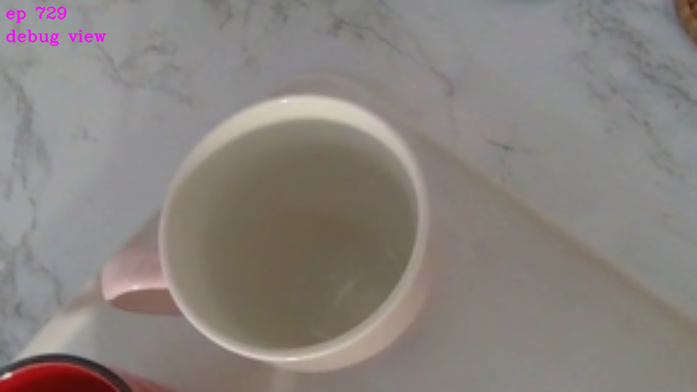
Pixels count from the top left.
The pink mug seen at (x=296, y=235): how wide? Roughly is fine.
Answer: approx. 0.08 metres
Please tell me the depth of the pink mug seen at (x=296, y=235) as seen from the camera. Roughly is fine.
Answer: approx. 0.28 metres
